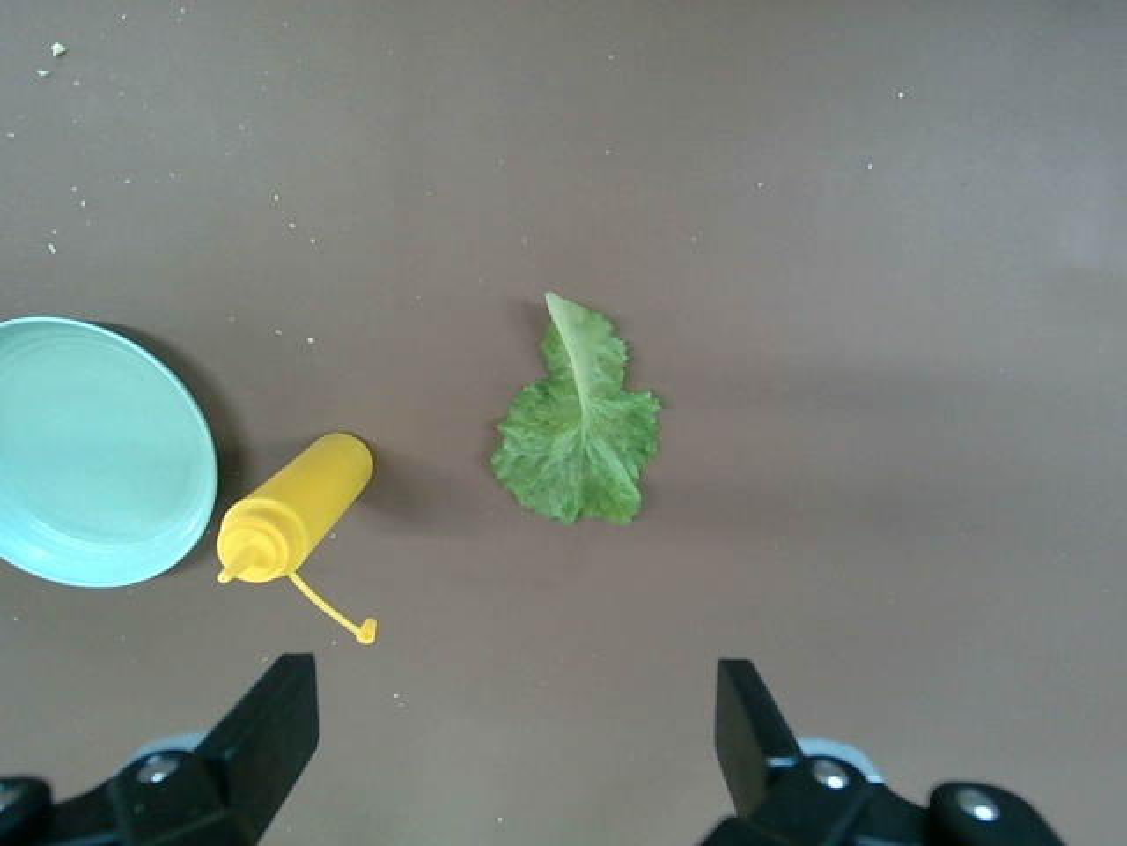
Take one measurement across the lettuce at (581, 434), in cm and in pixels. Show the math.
Actual size ≈ 14.3 cm
Opposite edges: (550, 519), (618, 335)
Apparent size = √((618 - 550)² + (519 - 335)²) = 196 px
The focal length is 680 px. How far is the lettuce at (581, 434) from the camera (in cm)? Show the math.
Depth = focal length · actual size / apparent size = 680 · 14.3 / 196 = 49.6 cm
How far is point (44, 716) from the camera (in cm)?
56.0
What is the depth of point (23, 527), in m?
0.501
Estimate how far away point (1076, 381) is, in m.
0.488
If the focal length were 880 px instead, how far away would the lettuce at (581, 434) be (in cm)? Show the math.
Depth = focal length · actual size / apparent size = 880 · 14.3 / 196 = 64.2 cm
